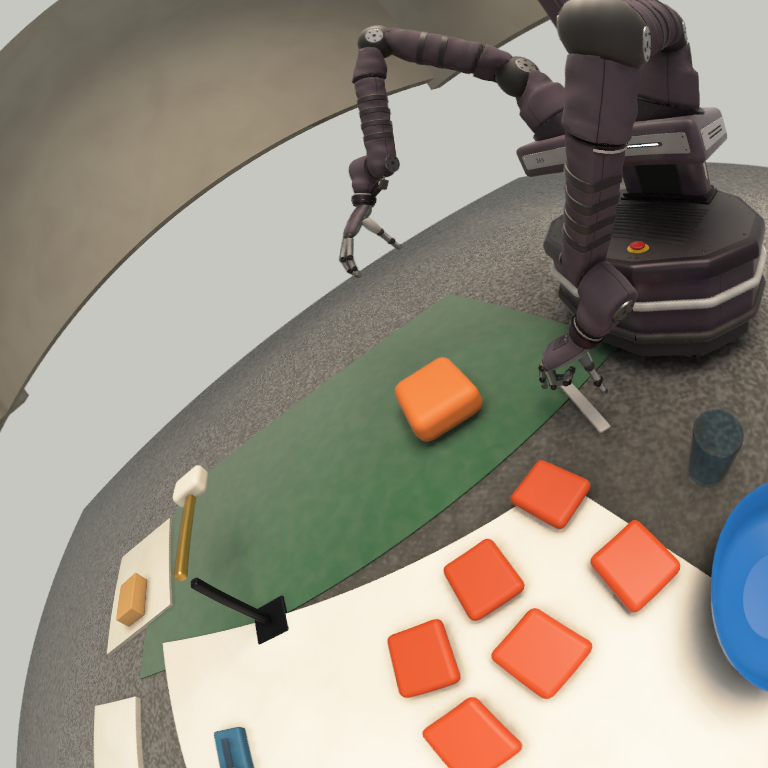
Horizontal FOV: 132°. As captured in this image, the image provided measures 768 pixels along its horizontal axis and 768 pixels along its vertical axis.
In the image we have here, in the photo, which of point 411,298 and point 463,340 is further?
point 411,298

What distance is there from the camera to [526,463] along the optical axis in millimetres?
598

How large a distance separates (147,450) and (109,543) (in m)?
1.084

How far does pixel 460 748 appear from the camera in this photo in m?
0.235

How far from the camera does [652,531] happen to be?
35.8 centimetres

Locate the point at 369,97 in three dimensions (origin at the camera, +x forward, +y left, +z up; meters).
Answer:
(0.572, 0.034, 0.667)

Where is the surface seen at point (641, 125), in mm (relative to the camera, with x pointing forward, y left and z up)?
(312, -429, 431)

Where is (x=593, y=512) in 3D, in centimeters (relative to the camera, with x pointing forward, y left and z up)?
(43.8, -34.0, -20.8)

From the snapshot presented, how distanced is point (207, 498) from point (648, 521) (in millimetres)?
1367

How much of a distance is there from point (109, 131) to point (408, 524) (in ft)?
6.533

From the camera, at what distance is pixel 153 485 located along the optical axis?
1.606 m

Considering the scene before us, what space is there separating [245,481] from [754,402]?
4.728ft

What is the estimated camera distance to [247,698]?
16.59 inches

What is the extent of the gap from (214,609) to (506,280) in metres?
1.492

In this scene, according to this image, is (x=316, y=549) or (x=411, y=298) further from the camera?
(x=411, y=298)

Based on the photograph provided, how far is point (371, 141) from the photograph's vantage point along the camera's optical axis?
63.9cm

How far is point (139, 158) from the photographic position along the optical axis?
38.32 inches

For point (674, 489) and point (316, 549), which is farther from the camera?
point (316, 549)

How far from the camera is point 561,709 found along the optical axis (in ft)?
0.774

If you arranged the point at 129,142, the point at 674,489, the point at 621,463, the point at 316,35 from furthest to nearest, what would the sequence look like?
the point at 316,35 → the point at 129,142 → the point at 621,463 → the point at 674,489

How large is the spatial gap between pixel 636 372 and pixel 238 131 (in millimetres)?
1740

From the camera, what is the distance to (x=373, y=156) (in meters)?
0.660

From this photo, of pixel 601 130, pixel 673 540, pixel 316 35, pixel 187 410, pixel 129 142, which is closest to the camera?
pixel 601 130
